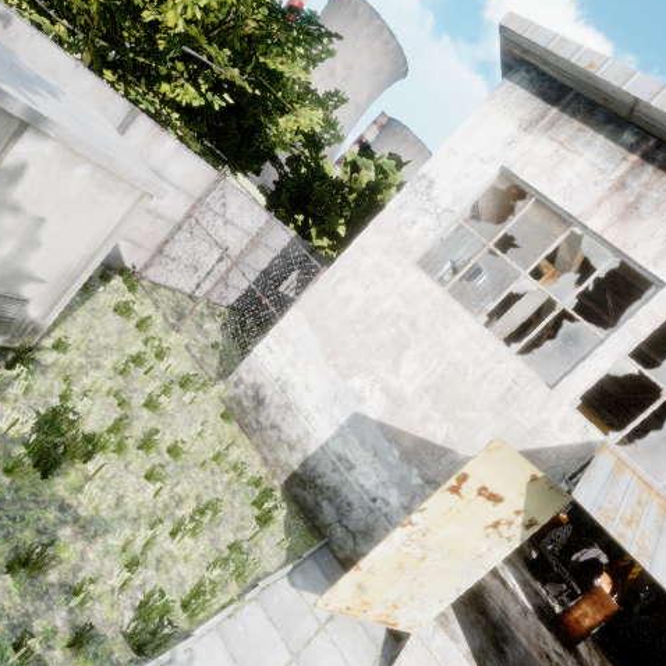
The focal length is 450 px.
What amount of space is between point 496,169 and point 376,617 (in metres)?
8.68

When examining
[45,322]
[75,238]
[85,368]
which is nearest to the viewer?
[75,238]

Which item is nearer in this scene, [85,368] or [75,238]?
[75,238]

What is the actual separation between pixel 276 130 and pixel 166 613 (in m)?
13.1

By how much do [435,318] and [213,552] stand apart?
5787mm

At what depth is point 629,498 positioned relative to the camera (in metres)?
6.73

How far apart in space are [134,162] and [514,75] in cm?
768

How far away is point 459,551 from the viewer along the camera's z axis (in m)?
7.28

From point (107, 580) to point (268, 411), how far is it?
17.0ft

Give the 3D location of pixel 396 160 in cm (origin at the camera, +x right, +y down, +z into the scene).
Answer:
(365, -984, 2560)

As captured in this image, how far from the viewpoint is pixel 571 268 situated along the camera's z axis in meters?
11.4

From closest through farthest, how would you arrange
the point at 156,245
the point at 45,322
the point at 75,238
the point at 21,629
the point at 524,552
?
the point at 21,629
the point at 75,238
the point at 45,322
the point at 156,245
the point at 524,552

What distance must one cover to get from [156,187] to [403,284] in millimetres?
5095

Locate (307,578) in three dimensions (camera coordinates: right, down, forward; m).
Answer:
(-0.45, 4.40, 7.92)

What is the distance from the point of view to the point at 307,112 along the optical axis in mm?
15198

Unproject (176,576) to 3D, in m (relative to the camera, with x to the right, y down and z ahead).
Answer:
(-2.10, 3.27, 5.98)

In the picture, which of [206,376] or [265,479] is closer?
[265,479]

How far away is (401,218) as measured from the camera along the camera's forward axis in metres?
9.64

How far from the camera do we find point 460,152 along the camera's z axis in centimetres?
936

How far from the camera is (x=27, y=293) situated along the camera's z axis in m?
6.41

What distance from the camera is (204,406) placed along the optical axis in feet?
32.6

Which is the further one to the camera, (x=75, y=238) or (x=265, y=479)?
(x=265, y=479)

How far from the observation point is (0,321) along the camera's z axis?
6452mm
